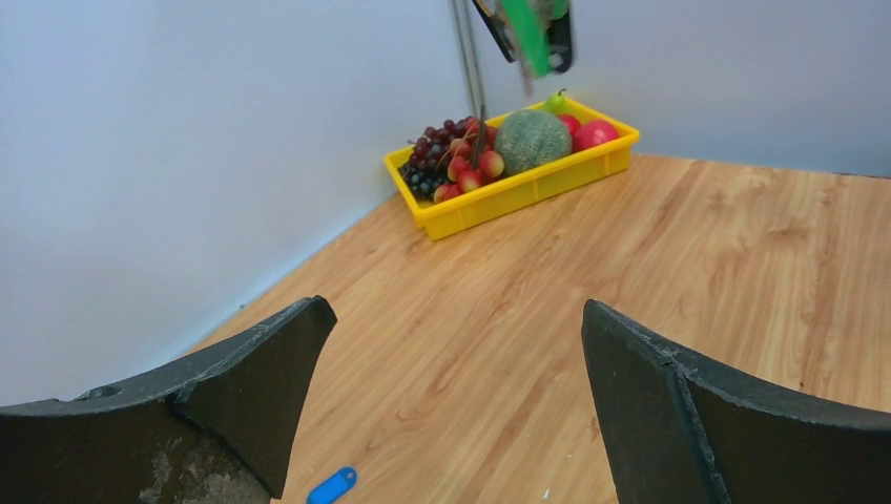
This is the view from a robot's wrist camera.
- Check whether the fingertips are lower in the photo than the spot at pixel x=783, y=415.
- Nope
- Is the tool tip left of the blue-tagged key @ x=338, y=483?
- Nope
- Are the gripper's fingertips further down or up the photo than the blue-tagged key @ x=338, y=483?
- Up
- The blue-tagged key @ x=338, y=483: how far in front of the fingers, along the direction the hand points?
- Approx. 16 millimeters
